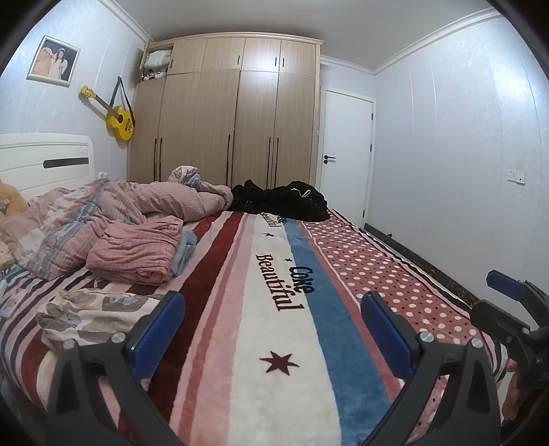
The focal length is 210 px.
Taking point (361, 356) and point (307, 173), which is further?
point (307, 173)

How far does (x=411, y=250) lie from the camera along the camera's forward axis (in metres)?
1.913

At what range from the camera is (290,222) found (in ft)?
3.440

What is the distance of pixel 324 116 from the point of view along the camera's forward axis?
246.6cm

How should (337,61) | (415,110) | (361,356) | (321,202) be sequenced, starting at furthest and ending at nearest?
(337,61)
(415,110)
(321,202)
(361,356)

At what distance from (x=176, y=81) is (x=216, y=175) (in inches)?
47.70

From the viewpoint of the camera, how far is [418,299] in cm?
40.3

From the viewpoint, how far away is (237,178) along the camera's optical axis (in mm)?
2091

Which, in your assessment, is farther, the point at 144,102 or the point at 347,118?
the point at 347,118

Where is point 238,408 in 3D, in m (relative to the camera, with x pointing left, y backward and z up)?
(0.043, -0.189, -0.219)

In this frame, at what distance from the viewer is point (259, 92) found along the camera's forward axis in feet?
5.999

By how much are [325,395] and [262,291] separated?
0.926 ft

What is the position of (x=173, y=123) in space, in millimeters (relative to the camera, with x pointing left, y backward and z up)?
(1056, -1835, 1141)

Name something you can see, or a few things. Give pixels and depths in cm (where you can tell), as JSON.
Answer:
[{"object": "pants", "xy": [279, 200], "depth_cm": 115.7}, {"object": "striped blanket", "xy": [240, 274], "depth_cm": 53.3}, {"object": "rumpled pink quilt", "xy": [137, 206], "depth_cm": 72.1}, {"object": "bed", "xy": [274, 376], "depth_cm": 24.1}, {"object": "small patterned garment", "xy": [89, 316]}, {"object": "wardrobe", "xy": [226, 113], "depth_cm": 187.0}]

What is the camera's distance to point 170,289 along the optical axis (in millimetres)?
429

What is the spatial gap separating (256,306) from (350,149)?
280.5cm

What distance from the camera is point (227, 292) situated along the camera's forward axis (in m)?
0.446

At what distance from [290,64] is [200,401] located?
2.562 m
